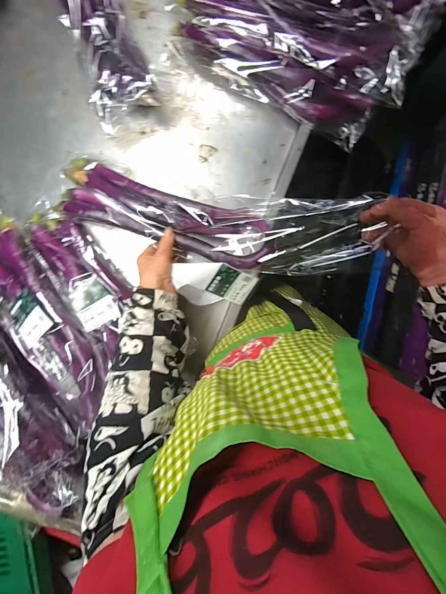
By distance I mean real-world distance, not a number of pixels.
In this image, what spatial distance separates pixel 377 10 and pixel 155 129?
1.279 ft

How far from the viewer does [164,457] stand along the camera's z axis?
244 millimetres

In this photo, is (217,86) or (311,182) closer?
(217,86)

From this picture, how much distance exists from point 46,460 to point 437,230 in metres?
0.646

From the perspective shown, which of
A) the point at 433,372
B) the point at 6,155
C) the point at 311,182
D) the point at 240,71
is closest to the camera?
the point at 433,372

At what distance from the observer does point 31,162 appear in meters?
0.481

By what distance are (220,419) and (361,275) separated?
772mm

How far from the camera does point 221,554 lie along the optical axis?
18.0cm

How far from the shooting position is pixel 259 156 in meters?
0.475

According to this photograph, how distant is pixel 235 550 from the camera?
17.7 centimetres

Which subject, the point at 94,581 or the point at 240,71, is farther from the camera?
the point at 240,71

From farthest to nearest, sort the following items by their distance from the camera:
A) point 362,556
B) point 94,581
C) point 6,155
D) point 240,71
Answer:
point 6,155, point 240,71, point 94,581, point 362,556

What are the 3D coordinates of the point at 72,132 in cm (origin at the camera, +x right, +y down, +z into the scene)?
(-29.0, -32.2, 47.4)

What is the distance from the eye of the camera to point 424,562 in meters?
0.142

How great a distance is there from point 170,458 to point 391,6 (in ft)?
2.015

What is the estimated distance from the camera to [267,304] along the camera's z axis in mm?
532

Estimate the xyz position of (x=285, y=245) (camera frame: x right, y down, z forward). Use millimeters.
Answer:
(107, -90, 433)

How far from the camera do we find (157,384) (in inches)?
14.75

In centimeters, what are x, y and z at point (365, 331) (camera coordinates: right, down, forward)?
(39.1, 8.6, 72.7)

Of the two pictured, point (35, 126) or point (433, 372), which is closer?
point (433, 372)

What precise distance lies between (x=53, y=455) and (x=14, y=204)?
44.6 centimetres

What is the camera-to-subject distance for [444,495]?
0.165m

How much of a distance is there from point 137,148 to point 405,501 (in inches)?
22.67
